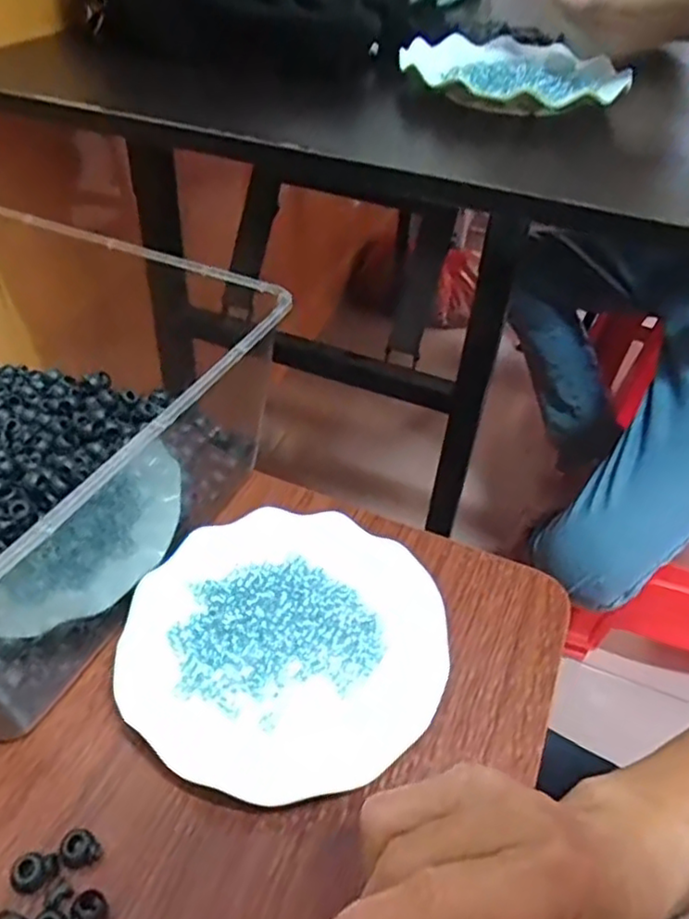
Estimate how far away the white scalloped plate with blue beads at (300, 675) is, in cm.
39.1
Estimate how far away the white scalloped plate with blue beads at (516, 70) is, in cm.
55.6
